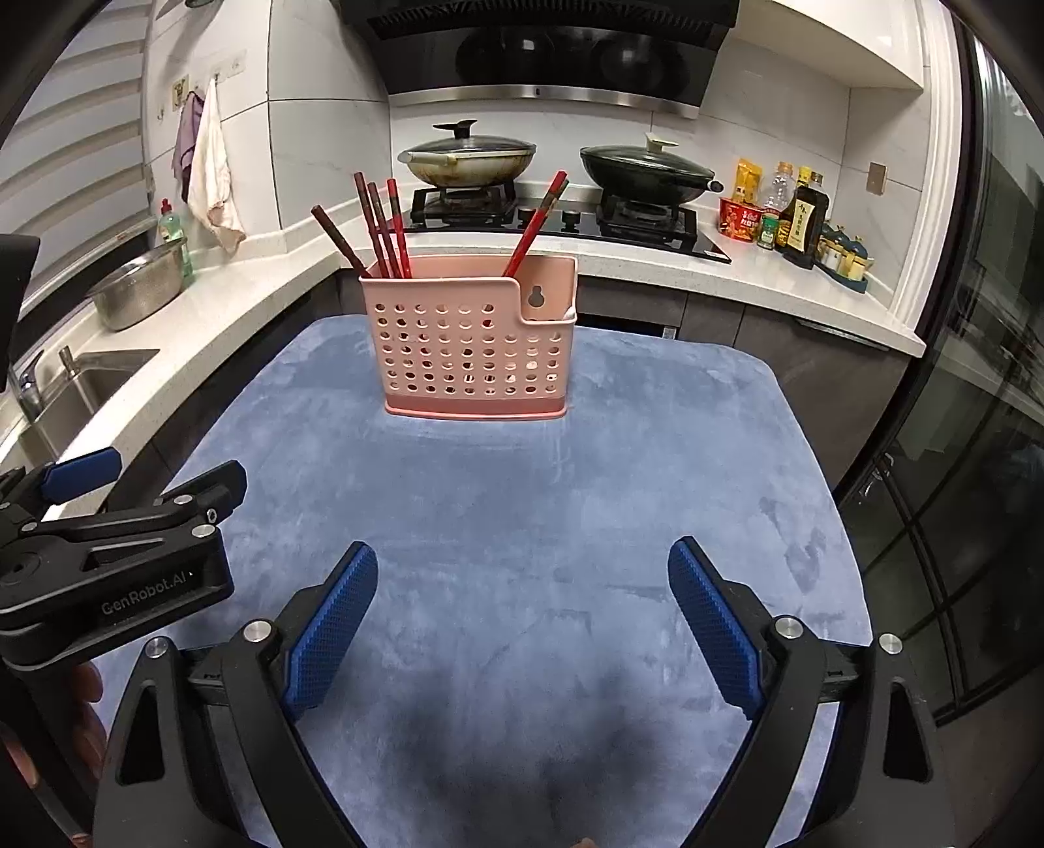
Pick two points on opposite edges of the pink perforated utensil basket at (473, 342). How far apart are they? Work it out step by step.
Real size: about 15.8 cm
Edge pixels: (468, 255), (468, 419)
Size in pixels = 419 - 255 = 164 px
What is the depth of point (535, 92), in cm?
80.4
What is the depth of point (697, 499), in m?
0.330
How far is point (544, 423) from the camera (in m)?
0.397
